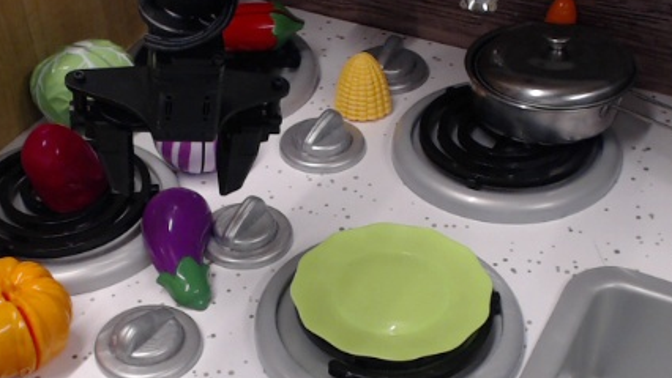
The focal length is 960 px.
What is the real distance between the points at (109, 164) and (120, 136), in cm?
2.0
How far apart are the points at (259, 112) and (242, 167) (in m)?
0.031
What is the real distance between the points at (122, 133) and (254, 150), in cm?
6.4
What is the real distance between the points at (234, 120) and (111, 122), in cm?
5.8
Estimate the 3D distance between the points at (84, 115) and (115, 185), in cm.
4.1
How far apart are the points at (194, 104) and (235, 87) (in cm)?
4.3
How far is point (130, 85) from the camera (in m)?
0.437
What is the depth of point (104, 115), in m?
0.443
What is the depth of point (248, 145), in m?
0.463
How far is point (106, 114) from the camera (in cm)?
44.3
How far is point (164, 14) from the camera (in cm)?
39.9
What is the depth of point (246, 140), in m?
0.460
